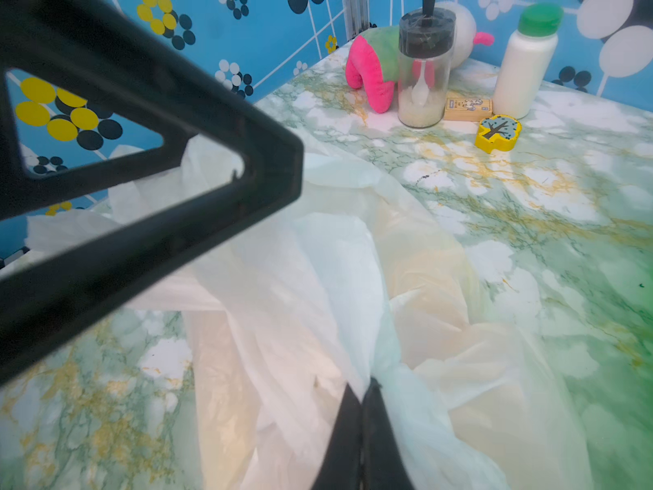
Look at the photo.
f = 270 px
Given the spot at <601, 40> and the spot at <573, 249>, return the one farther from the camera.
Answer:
spot at <601, 40>
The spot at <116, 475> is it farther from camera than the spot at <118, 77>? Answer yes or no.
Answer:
yes
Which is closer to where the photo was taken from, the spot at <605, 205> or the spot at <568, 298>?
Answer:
spot at <568, 298>
